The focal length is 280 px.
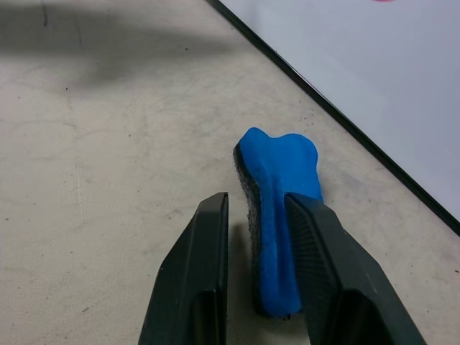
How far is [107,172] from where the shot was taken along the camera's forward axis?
0.413ft

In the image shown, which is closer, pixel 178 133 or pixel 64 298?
pixel 64 298

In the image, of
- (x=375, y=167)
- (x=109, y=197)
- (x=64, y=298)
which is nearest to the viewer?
(x=64, y=298)

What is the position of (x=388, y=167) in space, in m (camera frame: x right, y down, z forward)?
(0.083, -0.002, 0.144)

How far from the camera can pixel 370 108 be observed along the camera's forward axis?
0.142 metres

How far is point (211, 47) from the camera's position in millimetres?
193

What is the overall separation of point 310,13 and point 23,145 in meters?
0.159

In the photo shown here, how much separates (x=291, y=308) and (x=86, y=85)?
5.93 inches

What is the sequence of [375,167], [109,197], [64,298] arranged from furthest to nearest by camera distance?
[375,167] > [109,197] > [64,298]

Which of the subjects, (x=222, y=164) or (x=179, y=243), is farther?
(x=222, y=164)

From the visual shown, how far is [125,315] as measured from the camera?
3.67 inches

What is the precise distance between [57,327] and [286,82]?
0.167 m

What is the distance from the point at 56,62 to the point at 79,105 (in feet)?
0.136

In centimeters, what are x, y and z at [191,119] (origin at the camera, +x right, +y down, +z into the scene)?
(-1.9, -2.8, 15.2)

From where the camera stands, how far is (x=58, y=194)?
4.58 inches

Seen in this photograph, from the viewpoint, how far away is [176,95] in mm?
161

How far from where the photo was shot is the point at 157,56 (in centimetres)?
18.0

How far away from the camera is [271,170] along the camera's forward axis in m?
0.112

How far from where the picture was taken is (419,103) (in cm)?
12.3

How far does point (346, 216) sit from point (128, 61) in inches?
6.00

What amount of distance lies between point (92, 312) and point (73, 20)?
19.0 cm

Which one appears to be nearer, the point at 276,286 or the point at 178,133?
the point at 276,286

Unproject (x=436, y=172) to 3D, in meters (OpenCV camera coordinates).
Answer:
(0.094, 0.000, 0.125)
